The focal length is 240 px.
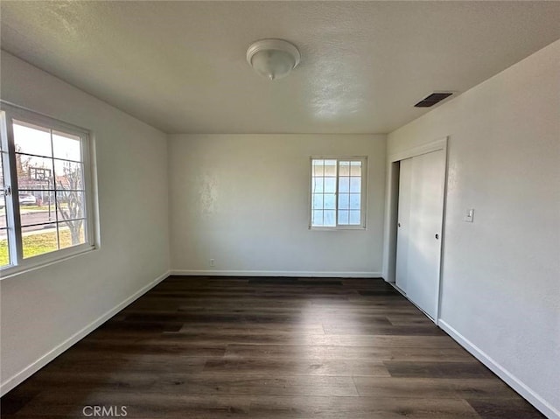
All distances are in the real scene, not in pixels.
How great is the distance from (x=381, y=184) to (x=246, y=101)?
2.69 m

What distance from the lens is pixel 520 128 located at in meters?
1.83

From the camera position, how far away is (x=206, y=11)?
1324 millimetres

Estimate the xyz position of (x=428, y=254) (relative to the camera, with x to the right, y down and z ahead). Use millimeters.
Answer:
(1816, 546, 2979)

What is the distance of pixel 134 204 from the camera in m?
3.28

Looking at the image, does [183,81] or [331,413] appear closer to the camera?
[331,413]

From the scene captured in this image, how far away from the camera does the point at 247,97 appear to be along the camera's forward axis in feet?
8.28

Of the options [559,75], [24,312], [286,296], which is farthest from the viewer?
[286,296]

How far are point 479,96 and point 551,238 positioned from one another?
134cm

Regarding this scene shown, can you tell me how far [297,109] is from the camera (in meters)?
2.88

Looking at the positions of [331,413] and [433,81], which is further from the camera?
[433,81]

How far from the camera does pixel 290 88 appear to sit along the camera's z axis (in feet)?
7.48

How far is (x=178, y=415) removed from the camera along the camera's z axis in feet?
5.30

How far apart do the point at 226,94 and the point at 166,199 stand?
96.0 inches

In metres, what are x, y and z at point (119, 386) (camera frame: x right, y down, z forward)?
(-1.23, 1.35, 1.86)

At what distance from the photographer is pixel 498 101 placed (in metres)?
2.01

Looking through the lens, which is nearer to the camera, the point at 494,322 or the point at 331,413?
the point at 331,413

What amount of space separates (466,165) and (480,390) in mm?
1881

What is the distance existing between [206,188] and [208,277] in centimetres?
155

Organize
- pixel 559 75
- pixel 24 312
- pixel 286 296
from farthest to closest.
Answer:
pixel 286 296
pixel 24 312
pixel 559 75

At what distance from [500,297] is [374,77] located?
2.09 meters

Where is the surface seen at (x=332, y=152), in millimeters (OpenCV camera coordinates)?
(903, -971, 4152)

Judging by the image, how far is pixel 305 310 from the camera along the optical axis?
305cm
